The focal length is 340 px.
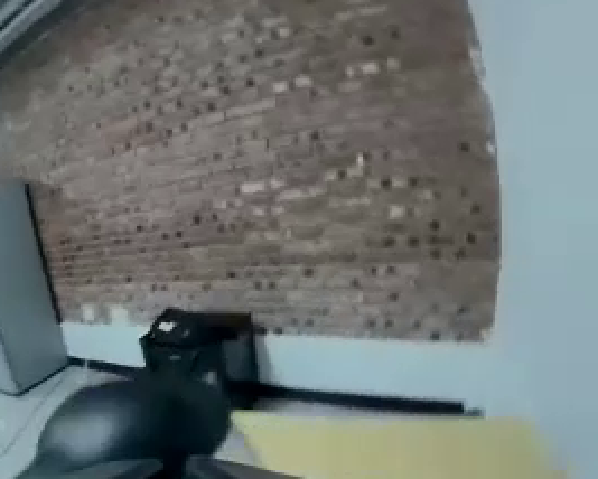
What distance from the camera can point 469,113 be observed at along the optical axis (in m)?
1.361

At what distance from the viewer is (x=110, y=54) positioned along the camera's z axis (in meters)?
1.658

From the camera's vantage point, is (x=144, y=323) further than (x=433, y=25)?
Yes

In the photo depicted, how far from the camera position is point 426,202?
145.0 cm

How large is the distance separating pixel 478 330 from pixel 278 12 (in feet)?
5.255

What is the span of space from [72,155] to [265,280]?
4.780ft

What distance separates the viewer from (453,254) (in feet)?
4.768

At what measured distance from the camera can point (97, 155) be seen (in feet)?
5.836

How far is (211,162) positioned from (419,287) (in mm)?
1098

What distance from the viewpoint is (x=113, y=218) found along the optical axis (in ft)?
5.971

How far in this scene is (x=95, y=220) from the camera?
1.855m

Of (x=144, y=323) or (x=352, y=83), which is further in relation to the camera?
(x=144, y=323)

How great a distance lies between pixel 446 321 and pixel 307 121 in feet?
3.373

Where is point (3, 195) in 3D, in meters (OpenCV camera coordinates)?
(-1.940, -0.385, 1.733)

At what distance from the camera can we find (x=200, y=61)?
1.561m

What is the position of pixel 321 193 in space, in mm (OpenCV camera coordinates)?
(99, -198, 1538)

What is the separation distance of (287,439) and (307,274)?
3.943 ft

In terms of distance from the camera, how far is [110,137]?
173.6 centimetres

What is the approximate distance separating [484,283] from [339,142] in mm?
829

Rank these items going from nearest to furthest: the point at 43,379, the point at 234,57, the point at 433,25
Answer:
the point at 433,25 → the point at 234,57 → the point at 43,379

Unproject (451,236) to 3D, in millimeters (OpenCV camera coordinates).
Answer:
(623, -24, 1445)

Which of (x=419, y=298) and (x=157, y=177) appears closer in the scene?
(x=419, y=298)

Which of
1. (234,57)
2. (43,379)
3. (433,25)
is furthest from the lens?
(43,379)
